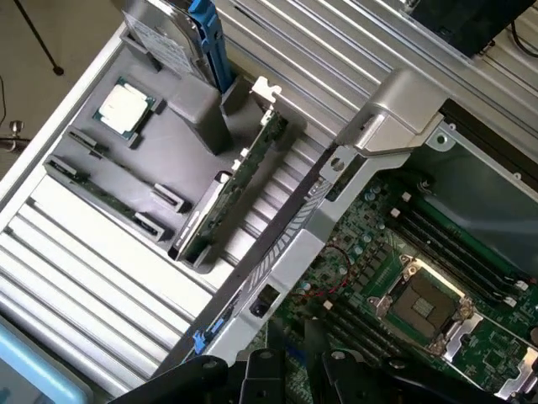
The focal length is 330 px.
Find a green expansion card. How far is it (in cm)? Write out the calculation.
Position in the image: (198, 237)
Opposite edges: (183, 258), (276, 113)
Size in pixels = sqrt((276 - 183)^2 + (258 - 113)^2) = 172 px
Physical size ≈ 15.4 cm
Distance from the camera = focal length * physical size / size in pixels = 330 * 15.4 / 172 = 29.5 cm
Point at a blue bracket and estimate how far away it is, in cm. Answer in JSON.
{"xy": [213, 44], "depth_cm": 25.2}
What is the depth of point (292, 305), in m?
0.35
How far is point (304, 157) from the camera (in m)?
0.37
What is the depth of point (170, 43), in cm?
27.2
